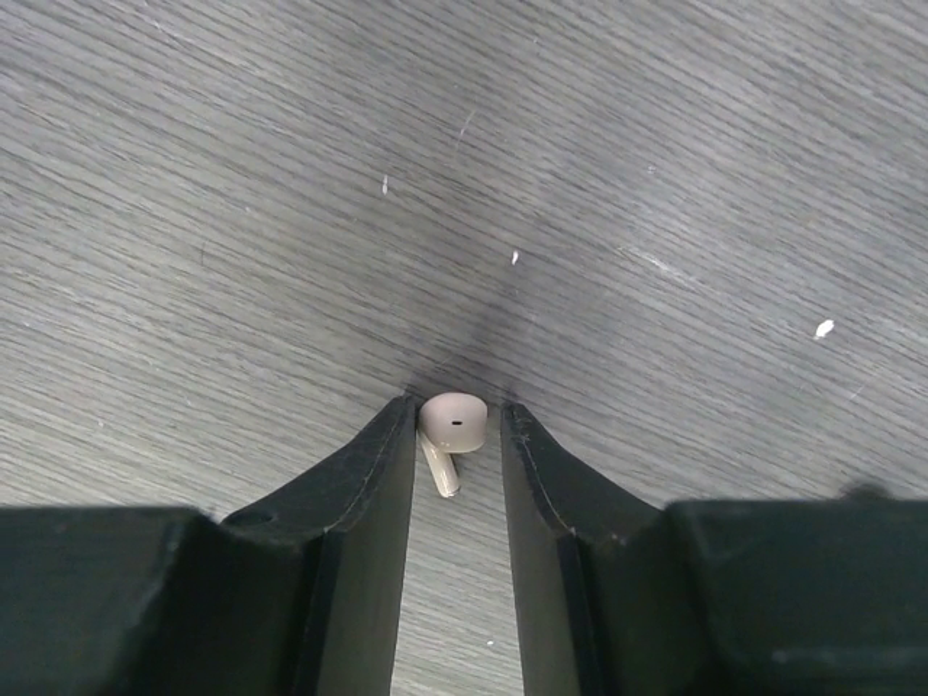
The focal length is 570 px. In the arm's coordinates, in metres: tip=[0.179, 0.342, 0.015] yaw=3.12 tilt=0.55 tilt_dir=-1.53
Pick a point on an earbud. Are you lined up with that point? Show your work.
Earbud: at (453, 419)
Spot straight below the gripper: (455, 415)
Gap right in the picture ~ -0.001 m
Gap up in the picture ~ 0.001 m
Picture right, in the arm's axes = (cos(yaw), sin(yaw)) = (cos(3.12), sin(3.12)) = (-1.000, 0.022)
Picture up, in the arm's axes = (-sin(yaw), cos(yaw)) = (-0.022, -1.000)
Move = gap right * picture right + gap up * picture up = -0.001 * (-1.000, 0.022) + 0.001 * (-0.022, -1.000) = (0.001, -0.001) m
Goal = tip + move = (0.179, 0.342) + (0.001, -0.001) = (0.180, 0.341) m
Distance to move = sqrt(0.001**2 + (-0.001)**2) = 0.001 m
Lined up (within 0.02 m)? 0.001 < 0.02, so yes
